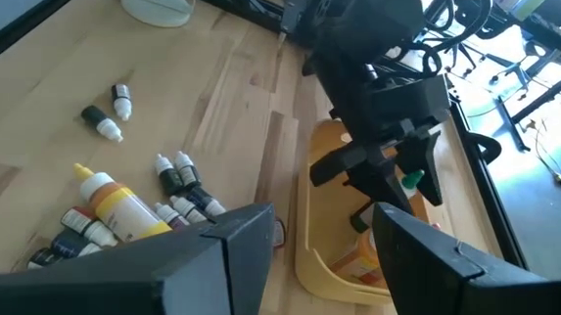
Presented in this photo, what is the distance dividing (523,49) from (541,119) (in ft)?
2.540

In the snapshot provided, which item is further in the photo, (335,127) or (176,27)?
(176,27)

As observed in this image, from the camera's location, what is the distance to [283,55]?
58.2 centimetres

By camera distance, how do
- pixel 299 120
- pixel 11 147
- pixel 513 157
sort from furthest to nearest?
pixel 513 157, pixel 299 120, pixel 11 147

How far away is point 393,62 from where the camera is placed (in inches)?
27.21

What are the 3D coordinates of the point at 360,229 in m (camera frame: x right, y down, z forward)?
(0.102, 0.091, 0.397)

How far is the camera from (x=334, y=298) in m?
0.325

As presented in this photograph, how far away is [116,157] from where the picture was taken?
349 mm

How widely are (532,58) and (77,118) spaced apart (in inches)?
164.69

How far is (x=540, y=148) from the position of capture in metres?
2.732

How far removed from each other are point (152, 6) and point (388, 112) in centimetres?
41.6

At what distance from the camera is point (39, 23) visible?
41.6cm

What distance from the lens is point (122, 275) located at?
49 millimetres

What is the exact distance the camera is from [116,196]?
0.955 ft

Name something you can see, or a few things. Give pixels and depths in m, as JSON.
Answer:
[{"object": "green-capped bottle", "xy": [411, 180], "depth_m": 0.343}]

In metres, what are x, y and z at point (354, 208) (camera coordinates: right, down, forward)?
(0.101, 0.069, 0.422)

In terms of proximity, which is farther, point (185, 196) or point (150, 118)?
point (150, 118)

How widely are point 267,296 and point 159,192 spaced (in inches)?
6.16
